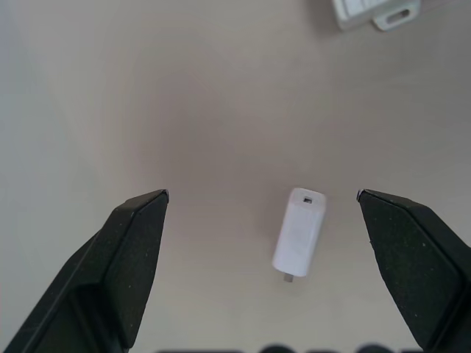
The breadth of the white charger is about 0.022 m.
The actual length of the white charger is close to 0.052 m.
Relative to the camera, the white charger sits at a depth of 0.173 m.
